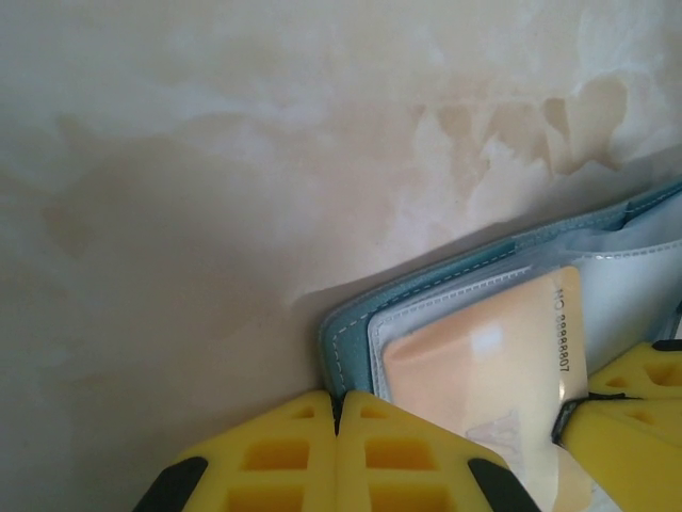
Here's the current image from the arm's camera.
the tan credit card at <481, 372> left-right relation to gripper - Right.
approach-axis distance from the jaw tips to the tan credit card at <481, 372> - 1.1 cm.
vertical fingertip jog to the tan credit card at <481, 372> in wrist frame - Up: 0.2 cm.
